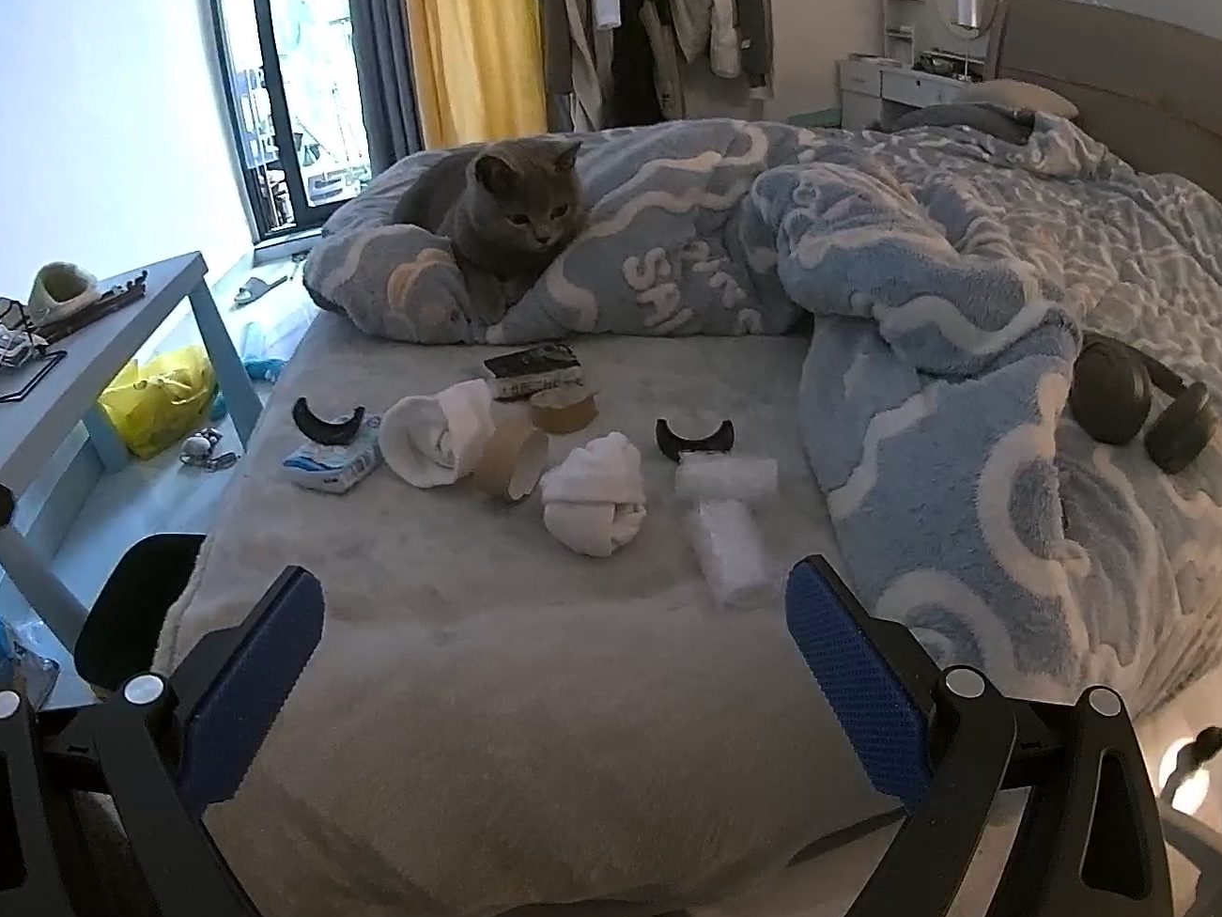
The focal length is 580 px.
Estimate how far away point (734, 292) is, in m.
0.517
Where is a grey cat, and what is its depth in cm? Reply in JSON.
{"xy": [505, 223], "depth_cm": 48.8}
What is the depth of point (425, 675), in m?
0.246
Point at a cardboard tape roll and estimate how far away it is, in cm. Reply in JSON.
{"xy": [508, 459], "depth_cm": 32.4}
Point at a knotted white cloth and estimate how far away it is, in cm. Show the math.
Location: (594, 500)
Edges: (586, 444), (600, 557)
Size in pixels = √((600 − 586)² + (557 − 444)²) = 114 px
Real size ≈ 6.0 cm
Depth = focal length × real size ÷ size in pixels = 580 × 6.0 ÷ 114 = 30.5 cm
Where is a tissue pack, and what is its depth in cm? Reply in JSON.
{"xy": [332, 462], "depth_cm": 36.1}
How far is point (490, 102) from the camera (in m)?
1.904
